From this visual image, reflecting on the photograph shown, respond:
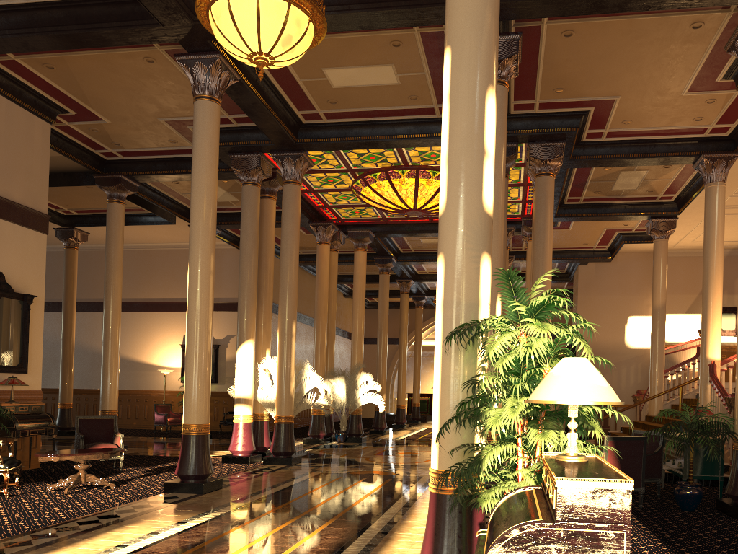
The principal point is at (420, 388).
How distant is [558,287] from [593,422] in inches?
994

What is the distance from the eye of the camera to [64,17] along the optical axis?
26.0 ft

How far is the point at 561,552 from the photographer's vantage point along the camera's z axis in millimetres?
2059

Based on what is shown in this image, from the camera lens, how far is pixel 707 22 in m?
8.02

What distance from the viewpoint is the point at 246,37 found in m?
5.56

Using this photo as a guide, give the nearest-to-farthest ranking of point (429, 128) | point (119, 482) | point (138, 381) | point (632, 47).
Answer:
1. point (632, 47)
2. point (119, 482)
3. point (429, 128)
4. point (138, 381)

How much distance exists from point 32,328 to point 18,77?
3905 mm

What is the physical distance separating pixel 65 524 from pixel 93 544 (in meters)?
1.09

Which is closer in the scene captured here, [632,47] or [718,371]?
[632,47]

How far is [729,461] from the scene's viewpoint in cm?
1011

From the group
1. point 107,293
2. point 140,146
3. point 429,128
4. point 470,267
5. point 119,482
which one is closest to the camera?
point 470,267

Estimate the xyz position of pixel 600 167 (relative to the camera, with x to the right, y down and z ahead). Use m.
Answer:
(3.77, -4.64, 13.17)

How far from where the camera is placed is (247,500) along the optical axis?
791cm

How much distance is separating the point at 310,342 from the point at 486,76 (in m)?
21.7

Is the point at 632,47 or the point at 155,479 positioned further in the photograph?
the point at 155,479

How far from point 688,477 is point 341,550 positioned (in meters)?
4.68

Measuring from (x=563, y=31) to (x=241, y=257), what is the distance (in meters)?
6.85

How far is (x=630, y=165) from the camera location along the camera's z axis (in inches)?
480

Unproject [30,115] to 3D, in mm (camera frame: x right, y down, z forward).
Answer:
(-6452, -4493, 10324)

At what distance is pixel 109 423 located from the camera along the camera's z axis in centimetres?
1077

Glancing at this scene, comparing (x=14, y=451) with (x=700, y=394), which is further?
(x=700, y=394)

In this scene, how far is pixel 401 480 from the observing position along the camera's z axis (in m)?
10.1

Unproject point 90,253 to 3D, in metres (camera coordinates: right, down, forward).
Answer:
(-11.42, -4.68, 21.70)
